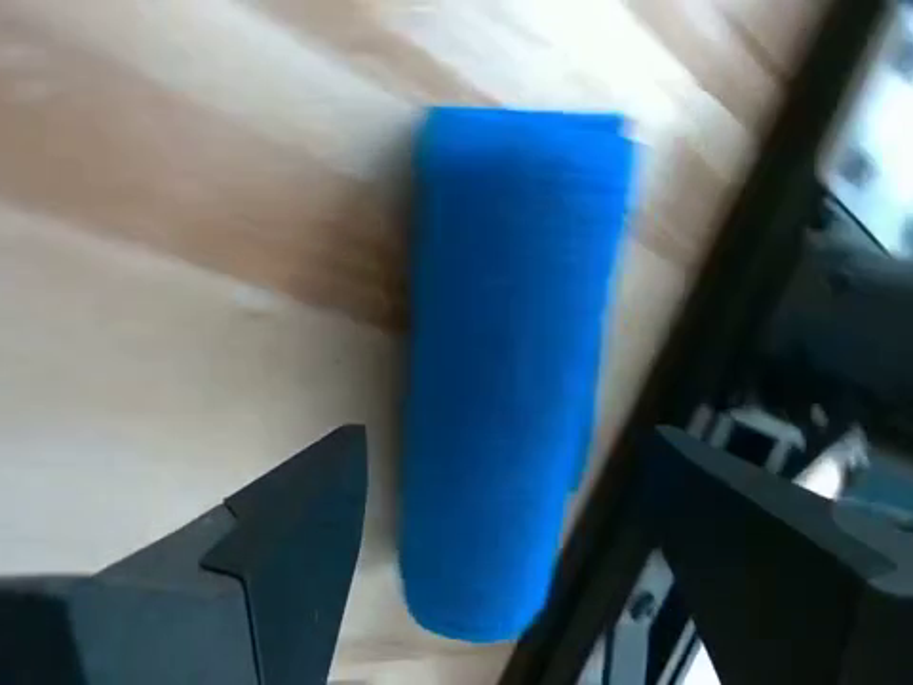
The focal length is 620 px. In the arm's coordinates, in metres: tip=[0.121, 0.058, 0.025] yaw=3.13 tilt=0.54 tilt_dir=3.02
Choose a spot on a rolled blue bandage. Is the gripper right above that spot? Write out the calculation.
Rolled blue bandage: at (512, 362)
Going straight down, the gripper lands at: (485, 429)
Offset right in the image ~ 0.004 m
Offset up in the image ~ 0.014 m
Image right, in the arm's axes = (cos(yaw), sin(yaw)) = (cos(3.13), sin(3.13)) = (-1.000, 0.012)
Image up, in the arm's axes = (-sin(yaw), cos(yaw)) = (-0.012, -1.000)
Move = offset right * image right + offset up * image up = 0.004 * (-1.000, 0.012) + 0.014 * (-0.012, -1.000) = (-0.004, -0.014) m
New position = tip + move = (0.121, 0.058) + (-0.004, -0.014) = (0.117, 0.044) m
Distance to move = sqrt((-0.004)**2 + (-0.014)**2) = 0.015 m
Lined up (within 0.02 m)? 0.015 < 0.02, so yes
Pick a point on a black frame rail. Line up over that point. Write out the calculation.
Black frame rail: at (727, 286)
Going straight down, the gripper lands at: (485, 429)
Offset right in the image ~ 0.098 m
Offset up in the image ~ 0.006 m
Image right, in the arm's axes = (cos(yaw), sin(yaw)) = (cos(3.13), sin(3.13)) = (-1.000, 0.012)
Image up, in the arm's axes = (-sin(yaw), cos(yaw)) = (-0.012, -1.000)
Move = offset right * image right + offset up * image up = 0.098 * (-1.000, 0.012) + 0.006 * (-0.012, -1.000) = (-0.098, -0.005) m
New position = tip + move = (0.121, 0.058) + (-0.098, -0.005) = (0.023, 0.053) m
Distance to move = sqrt((-0.098)**2 + (-0.005)**2) = 0.098 m
Lined up already (within 0.02 m)? 0.098 >= 0.02, so no
